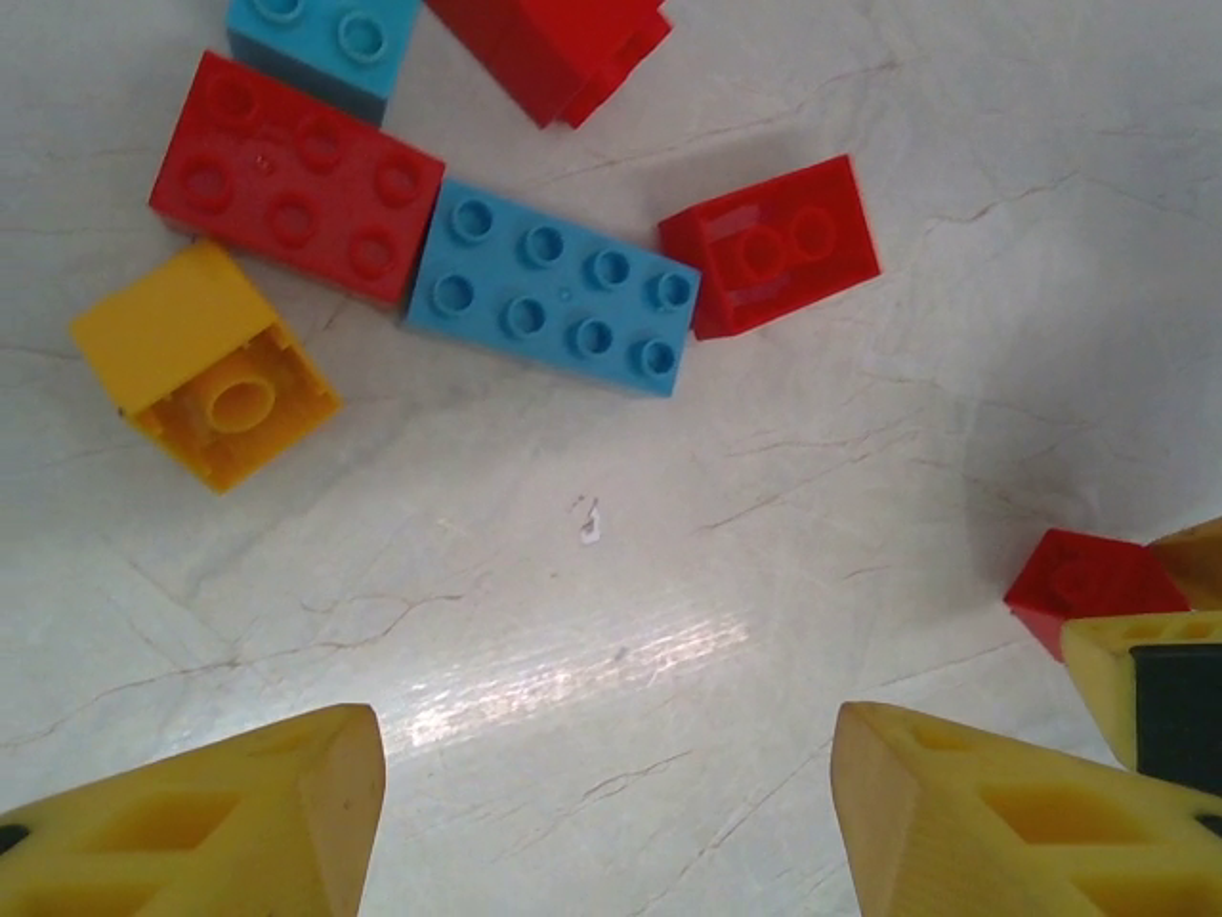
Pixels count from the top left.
If you use the red six-stud brick located at (x=296, y=178) as a reference, is the blue eight-stud brick located at (x=554, y=287) on the left or the right in the photo?
Right.
In the wrist camera's frame, what's the left/right, up/down and forward/back translation from the blue eight-stud brick located at (x=554, y=287) to the yellow brick located at (x=209, y=365)?
5.9 centimeters left; 2.1 centimeters down; 3.3 centimeters back.
Which horizontal direction does the small red brick located at (x=768, y=243) take toward the red six-stud brick located at (x=296, y=178) in this image, right or left?
Left.
